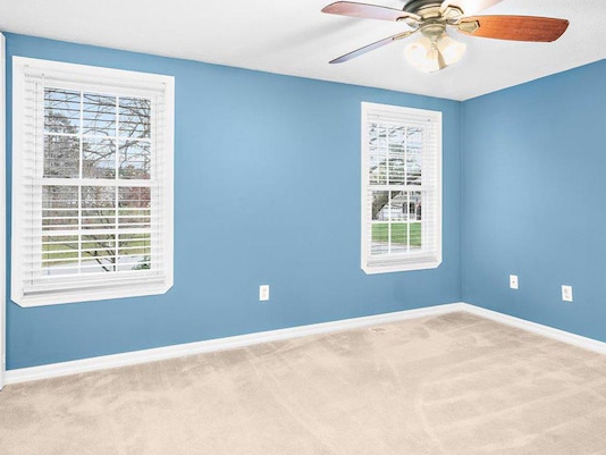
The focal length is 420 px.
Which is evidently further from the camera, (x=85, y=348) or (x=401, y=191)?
(x=401, y=191)

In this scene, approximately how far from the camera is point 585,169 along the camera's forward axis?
343cm

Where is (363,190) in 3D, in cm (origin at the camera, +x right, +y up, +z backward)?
(59, 37, -406)

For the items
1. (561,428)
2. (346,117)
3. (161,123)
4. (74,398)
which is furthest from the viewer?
(346,117)

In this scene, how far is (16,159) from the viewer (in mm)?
2819

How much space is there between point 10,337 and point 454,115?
444cm

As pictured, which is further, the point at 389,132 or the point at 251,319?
the point at 389,132

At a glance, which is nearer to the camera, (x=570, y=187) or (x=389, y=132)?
(x=570, y=187)

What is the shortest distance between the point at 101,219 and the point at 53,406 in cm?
126

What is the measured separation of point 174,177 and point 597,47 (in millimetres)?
3285

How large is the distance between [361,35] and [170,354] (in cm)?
273

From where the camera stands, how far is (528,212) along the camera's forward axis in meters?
3.93

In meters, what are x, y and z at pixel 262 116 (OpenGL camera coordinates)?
(-0.34, 0.95, -3.59)

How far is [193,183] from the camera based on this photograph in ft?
11.0

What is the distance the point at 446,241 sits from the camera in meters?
4.56

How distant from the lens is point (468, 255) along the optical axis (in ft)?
15.1

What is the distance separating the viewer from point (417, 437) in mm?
2180

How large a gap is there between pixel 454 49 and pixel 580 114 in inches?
79.8

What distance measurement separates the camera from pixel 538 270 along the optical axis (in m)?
3.84

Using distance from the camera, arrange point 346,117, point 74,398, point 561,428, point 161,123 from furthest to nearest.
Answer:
point 346,117 → point 161,123 → point 74,398 → point 561,428

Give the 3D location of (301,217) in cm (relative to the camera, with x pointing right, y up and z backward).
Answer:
(-1, 10, -379)

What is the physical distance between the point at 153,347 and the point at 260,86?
2.27 metres

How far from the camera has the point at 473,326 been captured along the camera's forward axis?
4.04 m
